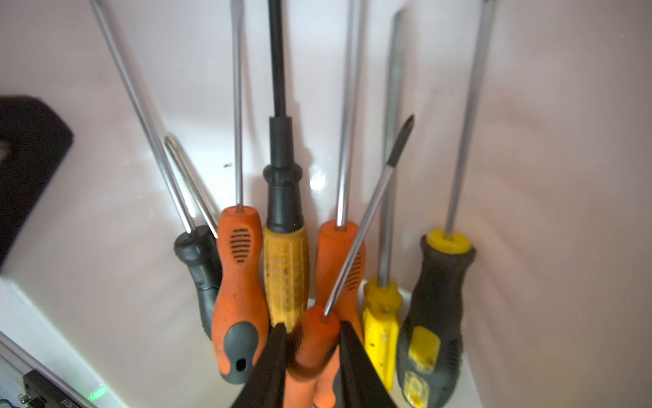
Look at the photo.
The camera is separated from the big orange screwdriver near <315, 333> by 3.6 in.
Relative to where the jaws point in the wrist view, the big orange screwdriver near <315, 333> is 0.1 in up.
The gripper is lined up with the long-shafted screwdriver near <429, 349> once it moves 1.8 in right and 0.2 in down.
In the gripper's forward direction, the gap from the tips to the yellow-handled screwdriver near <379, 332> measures 0.3 in.
